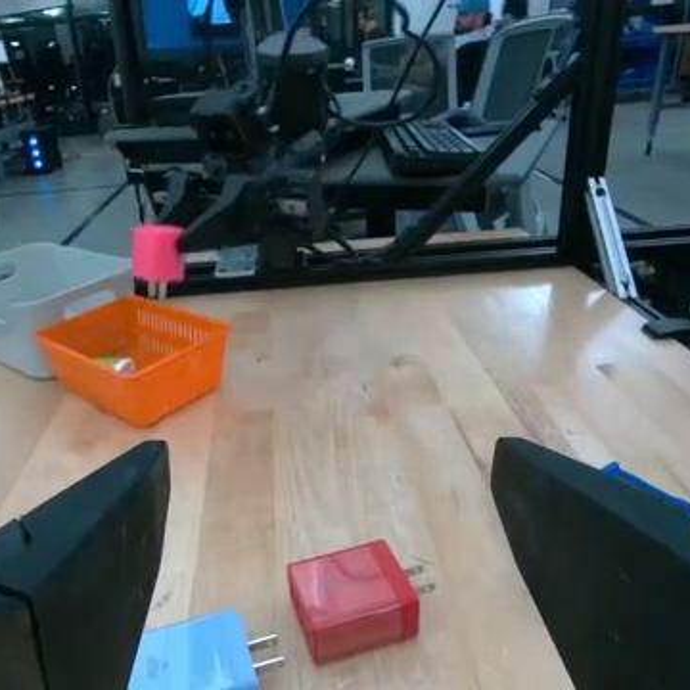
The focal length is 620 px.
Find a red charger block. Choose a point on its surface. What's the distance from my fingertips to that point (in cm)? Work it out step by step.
Where the fingertips would meet: pixel (329, 460), depth ≈ 11.0 cm
Red charger block: pixel (349, 585), depth ≈ 30.6 cm
Forward = object depth − fingertip depth = 30.6 − 11.0 = 19.6 cm
Right of the fingertips ≈ 2.9 cm
Down from the fingertips ≈ 9.6 cm
Straight-line distance = √(forward² + right² + down²) = √(19.6² + 2.9² + 9.6²) = 22.0 cm
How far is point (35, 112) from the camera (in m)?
5.339
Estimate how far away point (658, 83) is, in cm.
486.5
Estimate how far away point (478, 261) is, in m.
0.748
